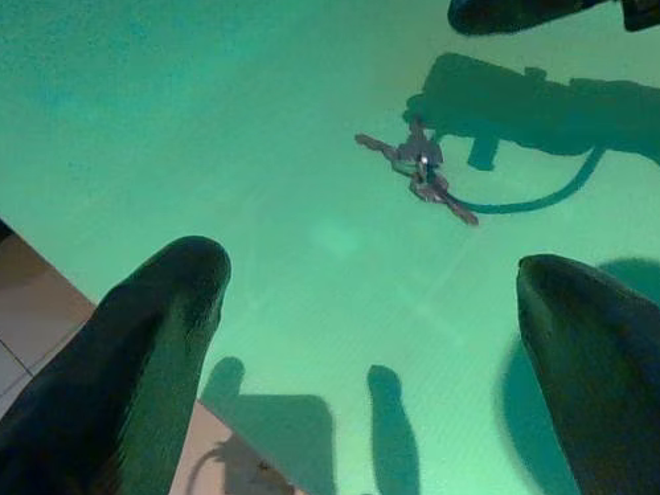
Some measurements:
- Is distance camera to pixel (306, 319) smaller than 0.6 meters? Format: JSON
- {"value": true}
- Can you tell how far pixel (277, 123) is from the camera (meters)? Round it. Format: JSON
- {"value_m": 0.33}
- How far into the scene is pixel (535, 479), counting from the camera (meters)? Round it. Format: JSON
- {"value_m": 0.20}
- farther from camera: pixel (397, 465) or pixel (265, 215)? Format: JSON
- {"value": "pixel (265, 215)"}
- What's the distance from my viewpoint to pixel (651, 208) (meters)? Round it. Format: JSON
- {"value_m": 0.28}
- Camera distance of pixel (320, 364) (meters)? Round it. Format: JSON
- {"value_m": 0.24}
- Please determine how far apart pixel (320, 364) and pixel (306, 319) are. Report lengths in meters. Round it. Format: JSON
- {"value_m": 0.02}
